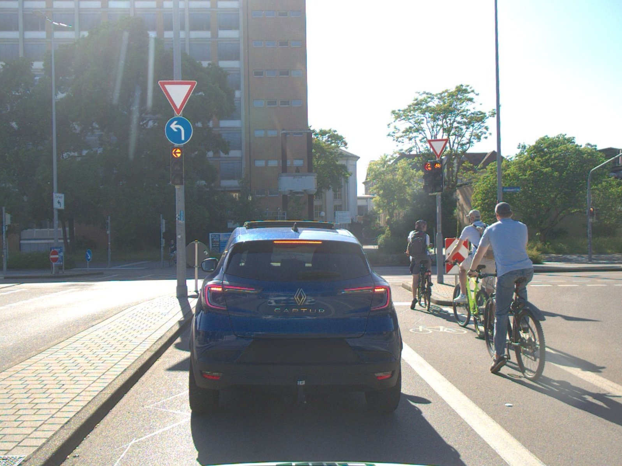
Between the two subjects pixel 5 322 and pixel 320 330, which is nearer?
pixel 320 330

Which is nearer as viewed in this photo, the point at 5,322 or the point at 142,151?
the point at 5,322

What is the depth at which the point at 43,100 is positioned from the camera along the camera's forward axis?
48929 mm

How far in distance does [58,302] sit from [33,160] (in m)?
38.0

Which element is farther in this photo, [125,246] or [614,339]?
[125,246]

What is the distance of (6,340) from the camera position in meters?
9.00

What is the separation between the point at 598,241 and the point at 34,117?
4374 centimetres

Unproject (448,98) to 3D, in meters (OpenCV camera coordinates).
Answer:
(14.98, -13.99, 69.02)

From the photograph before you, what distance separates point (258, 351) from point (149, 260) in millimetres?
46630

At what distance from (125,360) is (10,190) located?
44.0m

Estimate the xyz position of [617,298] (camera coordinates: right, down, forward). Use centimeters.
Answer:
(684, 140, 1423)

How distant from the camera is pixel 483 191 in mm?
46113

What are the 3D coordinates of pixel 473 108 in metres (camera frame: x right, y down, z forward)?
(17.79, -13.04, 69.33)

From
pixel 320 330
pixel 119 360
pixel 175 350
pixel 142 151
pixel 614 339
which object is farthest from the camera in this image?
pixel 142 151

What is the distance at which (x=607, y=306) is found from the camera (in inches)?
512

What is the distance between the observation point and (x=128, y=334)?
8.50m

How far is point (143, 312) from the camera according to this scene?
11.0 m

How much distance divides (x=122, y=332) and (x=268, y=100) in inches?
2871

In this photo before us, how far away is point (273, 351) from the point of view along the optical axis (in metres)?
4.84

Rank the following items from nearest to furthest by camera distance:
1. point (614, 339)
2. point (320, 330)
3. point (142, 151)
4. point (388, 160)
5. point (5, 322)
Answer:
point (320, 330), point (614, 339), point (5, 322), point (142, 151), point (388, 160)

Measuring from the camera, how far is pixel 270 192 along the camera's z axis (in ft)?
261

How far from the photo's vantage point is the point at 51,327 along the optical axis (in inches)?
396

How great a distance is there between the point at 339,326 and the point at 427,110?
68.3 m
